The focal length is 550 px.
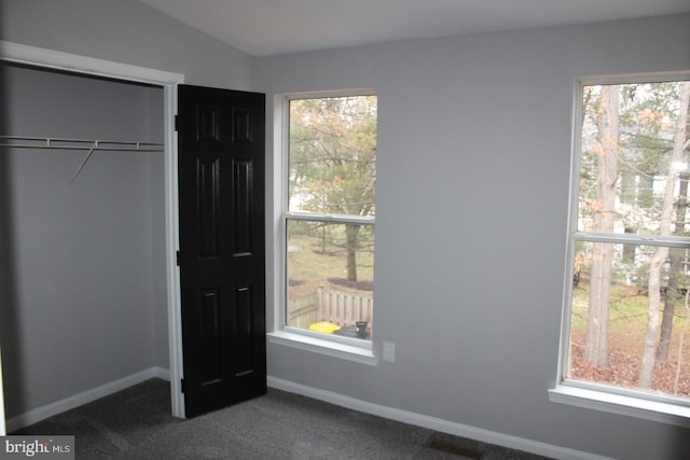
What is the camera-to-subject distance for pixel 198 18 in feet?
10.9

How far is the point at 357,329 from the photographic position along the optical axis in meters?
3.86

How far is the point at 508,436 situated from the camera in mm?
3217

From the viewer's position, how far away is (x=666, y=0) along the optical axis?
97.2 inches

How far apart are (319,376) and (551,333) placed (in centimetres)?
164

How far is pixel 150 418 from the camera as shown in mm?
3582

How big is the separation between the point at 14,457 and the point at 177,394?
98cm

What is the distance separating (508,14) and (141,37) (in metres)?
2.06

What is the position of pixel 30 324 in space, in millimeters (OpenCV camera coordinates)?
(-1990, 601, 3455)

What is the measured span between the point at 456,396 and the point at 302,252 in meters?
1.48

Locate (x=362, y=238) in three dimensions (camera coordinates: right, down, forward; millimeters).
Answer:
(122, 59, 3756)

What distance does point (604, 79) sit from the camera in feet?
9.53

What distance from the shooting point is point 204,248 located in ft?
11.7

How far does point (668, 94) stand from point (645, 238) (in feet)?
2.47

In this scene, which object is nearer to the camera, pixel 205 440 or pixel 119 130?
pixel 205 440

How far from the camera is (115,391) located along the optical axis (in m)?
3.99

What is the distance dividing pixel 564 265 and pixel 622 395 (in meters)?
0.79

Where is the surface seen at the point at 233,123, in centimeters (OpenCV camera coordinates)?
(-74, -71, 363)

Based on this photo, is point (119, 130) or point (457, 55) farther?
point (119, 130)

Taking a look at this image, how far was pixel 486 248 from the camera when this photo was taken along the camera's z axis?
3201mm
